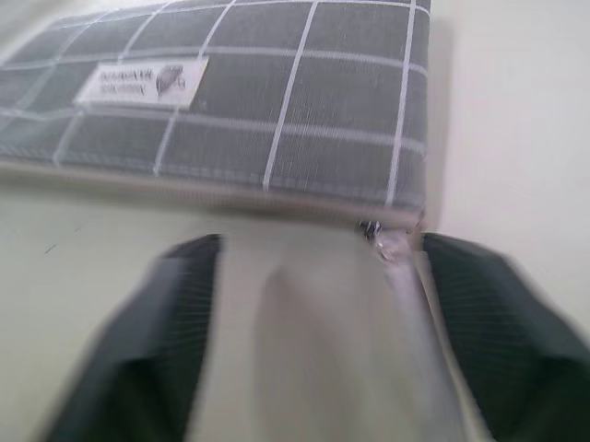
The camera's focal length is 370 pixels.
- Give the depth of the point at x=294, y=285 relative to the camera. I need it in centimetres. Roughly is fine.
- 11cm.
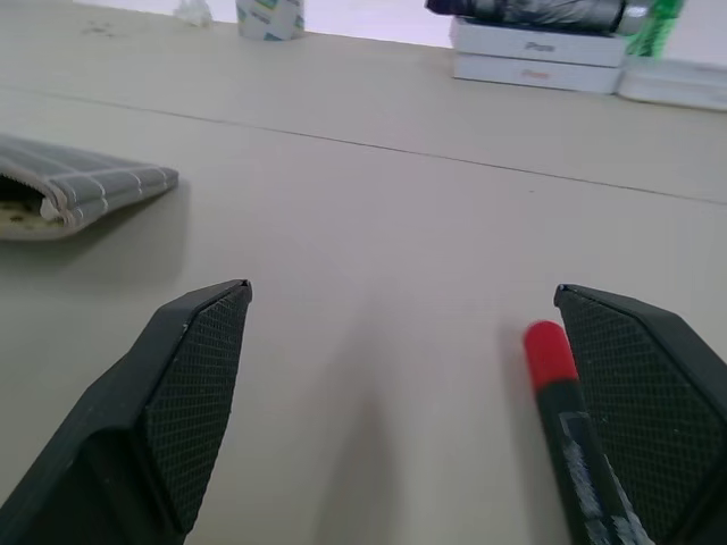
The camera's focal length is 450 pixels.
- Give the depth of the point at x=542, y=87 relative to the camera. I need it in centimetres. Roughly is fine.
- 49cm.
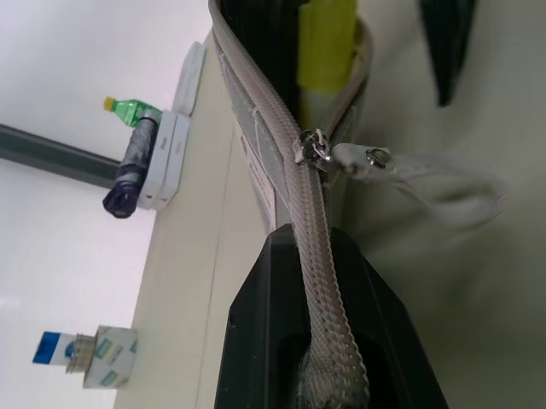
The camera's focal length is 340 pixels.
- Give the depth of the point at x=166, y=165 relative to the camera. I need it in centimetres. Roughly is fine.
- 58cm.
